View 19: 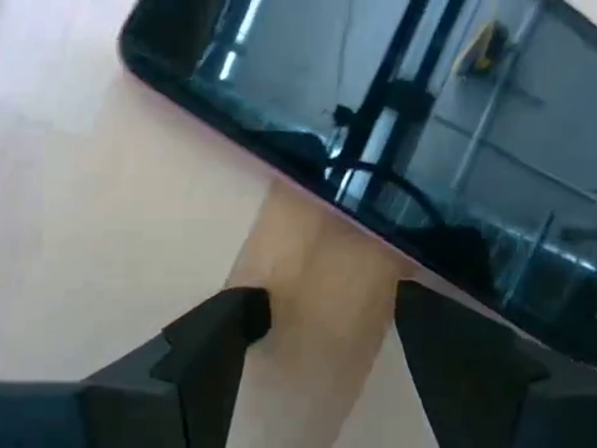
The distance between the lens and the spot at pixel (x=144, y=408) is 4 cm.
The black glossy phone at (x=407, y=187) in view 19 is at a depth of 11 cm.
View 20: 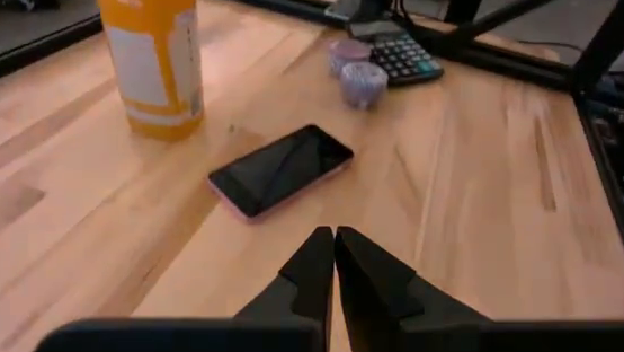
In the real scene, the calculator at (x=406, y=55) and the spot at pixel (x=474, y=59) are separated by 14 cm, point to point.
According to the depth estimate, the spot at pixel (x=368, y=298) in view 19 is 12 cm from the camera.
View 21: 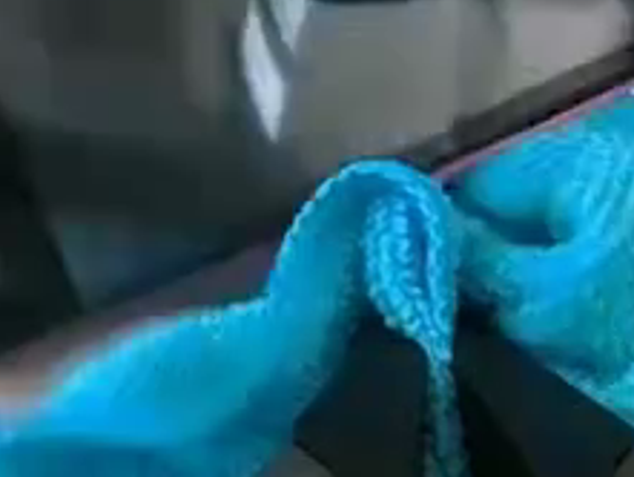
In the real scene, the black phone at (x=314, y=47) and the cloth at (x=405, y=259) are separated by 5 cm, point to point.
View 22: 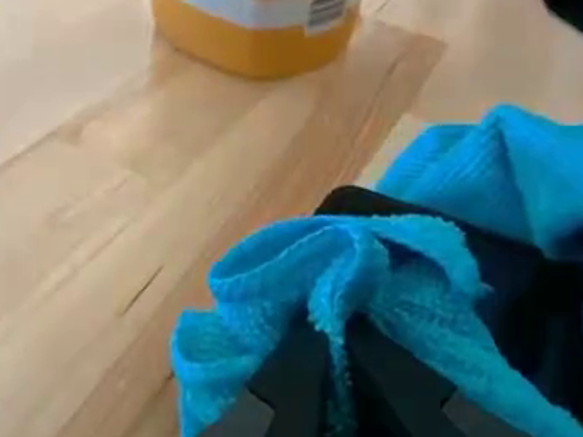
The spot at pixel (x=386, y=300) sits 11 cm from the camera.
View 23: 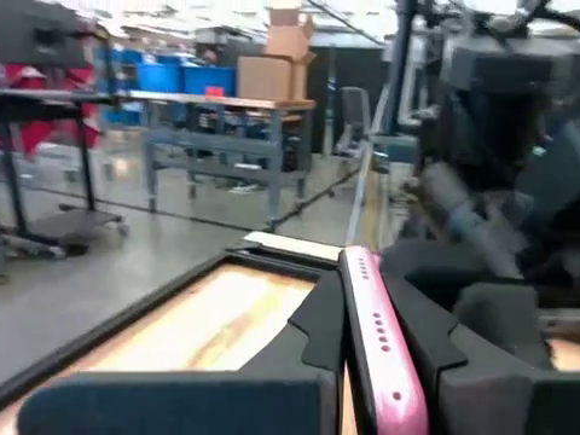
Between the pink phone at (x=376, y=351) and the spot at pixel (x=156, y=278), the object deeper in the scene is the spot at pixel (x=156, y=278).
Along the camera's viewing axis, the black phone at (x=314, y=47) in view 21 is 14 cm out.
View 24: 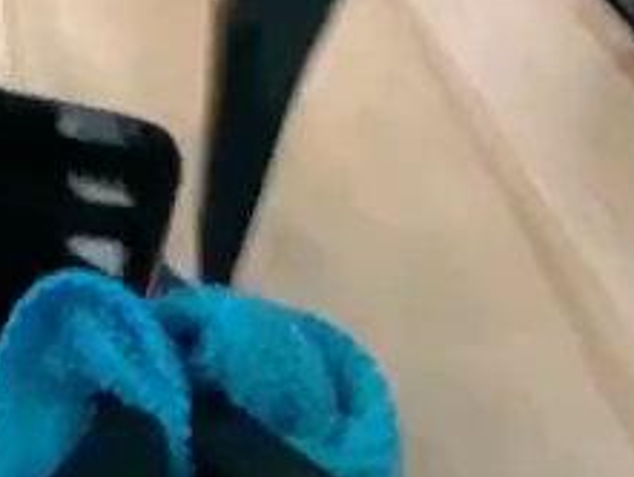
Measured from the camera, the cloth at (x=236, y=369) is 10 cm away.
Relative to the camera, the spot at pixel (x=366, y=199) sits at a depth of 24 cm.
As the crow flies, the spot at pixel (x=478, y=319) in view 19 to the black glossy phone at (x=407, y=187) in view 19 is 4 cm.
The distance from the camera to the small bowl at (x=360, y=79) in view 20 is 50 cm.
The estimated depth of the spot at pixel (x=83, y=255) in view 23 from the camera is 309 cm.
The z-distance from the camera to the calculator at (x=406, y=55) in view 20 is 64 cm.
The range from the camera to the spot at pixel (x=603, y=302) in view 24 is 23 cm.
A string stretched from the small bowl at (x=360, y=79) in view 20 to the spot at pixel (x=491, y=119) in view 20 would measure 23 cm.
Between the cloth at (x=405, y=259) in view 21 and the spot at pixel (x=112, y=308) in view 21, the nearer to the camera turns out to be the cloth at (x=405, y=259) in view 21.
